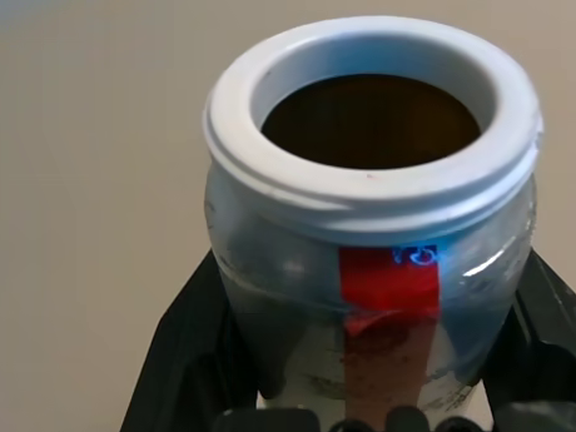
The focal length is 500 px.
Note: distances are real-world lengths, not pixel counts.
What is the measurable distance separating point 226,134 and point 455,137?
0.040 meters

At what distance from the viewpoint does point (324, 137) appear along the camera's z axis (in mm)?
94

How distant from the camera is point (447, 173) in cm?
6.0

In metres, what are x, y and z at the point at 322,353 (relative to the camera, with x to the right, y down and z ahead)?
(0.005, 0.020, 0.073)

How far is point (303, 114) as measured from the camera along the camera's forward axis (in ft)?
0.295

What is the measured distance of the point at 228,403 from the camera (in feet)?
0.279

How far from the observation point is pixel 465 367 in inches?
3.13

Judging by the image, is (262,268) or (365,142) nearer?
(262,268)

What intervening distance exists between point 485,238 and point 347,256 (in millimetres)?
19

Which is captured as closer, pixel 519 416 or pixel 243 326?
pixel 519 416

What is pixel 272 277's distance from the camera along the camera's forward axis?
69 mm

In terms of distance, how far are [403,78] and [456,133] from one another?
13mm

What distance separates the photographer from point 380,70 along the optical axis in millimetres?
85

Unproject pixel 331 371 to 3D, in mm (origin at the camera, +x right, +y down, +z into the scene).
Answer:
(7, 24, 76)

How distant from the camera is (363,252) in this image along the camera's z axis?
6.3cm

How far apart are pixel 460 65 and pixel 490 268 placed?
0.107 ft

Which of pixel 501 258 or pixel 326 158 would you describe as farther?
pixel 326 158

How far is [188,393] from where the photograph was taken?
7.6 cm

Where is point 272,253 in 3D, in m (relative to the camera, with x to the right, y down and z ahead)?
(-0.002, 0.005, 0.067)

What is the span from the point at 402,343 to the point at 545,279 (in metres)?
0.034
